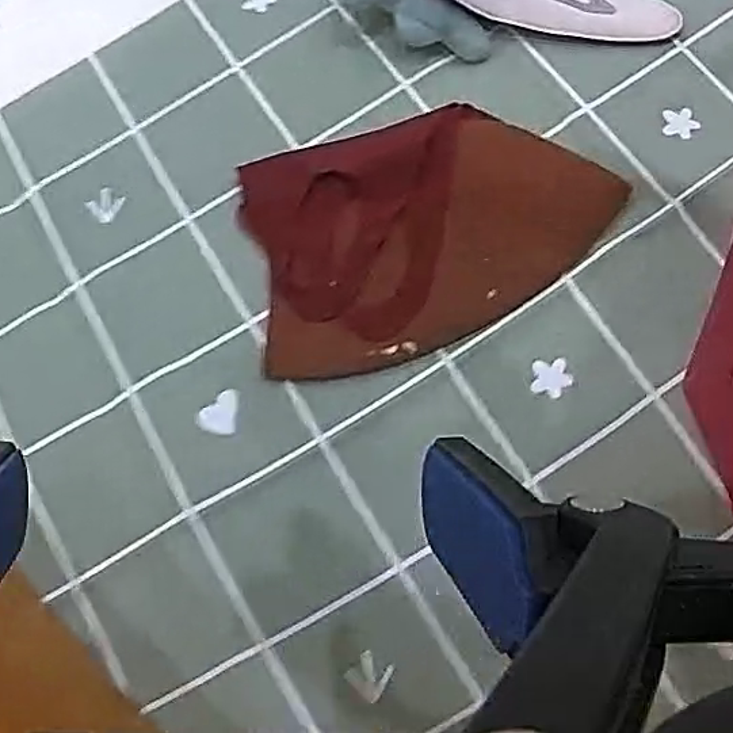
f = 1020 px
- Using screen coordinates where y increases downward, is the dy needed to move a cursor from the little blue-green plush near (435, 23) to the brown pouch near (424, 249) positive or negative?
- Positive.
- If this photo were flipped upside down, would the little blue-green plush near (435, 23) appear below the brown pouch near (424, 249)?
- Yes.
